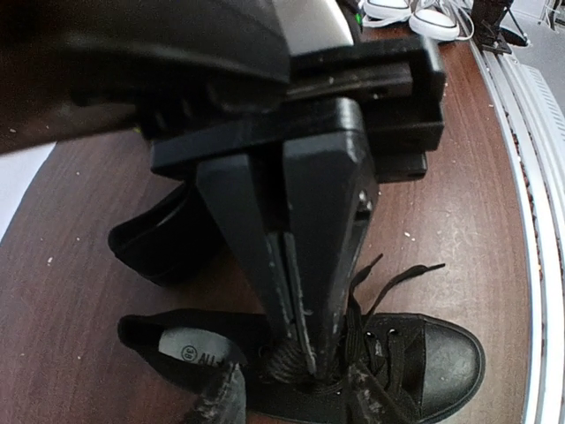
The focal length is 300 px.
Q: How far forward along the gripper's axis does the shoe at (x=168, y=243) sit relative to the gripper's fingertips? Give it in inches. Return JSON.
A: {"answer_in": 5.1}
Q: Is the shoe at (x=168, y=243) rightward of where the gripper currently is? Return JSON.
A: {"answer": false}
